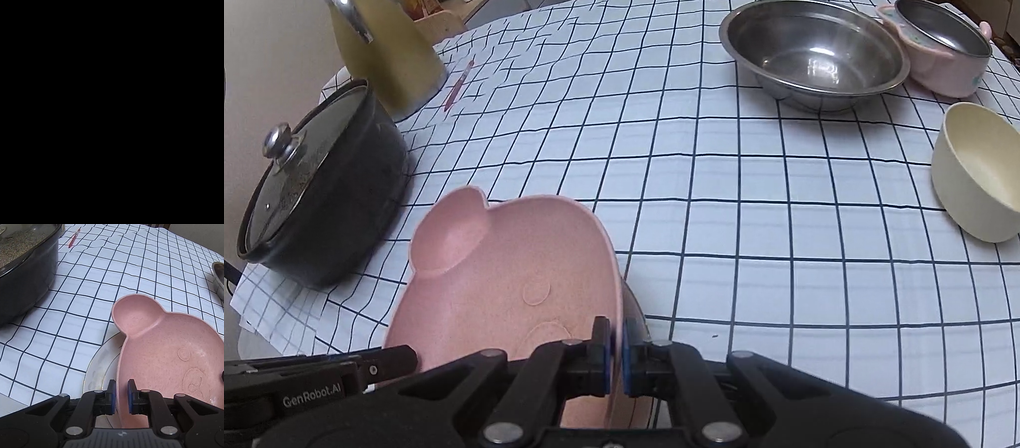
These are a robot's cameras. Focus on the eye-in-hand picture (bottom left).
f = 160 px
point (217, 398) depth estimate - 7 inches
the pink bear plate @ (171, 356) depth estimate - 8 inches
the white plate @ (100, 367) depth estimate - 9 inches
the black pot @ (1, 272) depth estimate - 6 inches
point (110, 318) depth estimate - 11 inches
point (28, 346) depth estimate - 9 inches
